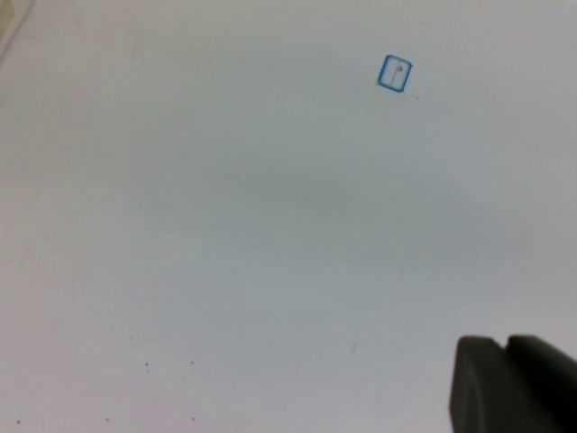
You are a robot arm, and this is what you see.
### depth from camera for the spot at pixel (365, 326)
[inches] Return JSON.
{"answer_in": 16.3}

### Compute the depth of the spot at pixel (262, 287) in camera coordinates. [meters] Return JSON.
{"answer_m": 0.409}

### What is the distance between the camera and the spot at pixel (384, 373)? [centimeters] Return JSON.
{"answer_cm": 40.3}

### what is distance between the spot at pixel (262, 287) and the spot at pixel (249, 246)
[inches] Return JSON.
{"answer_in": 1.3}

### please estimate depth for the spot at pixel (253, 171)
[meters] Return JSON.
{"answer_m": 0.447}

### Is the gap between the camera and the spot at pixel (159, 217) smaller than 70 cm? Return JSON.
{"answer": true}

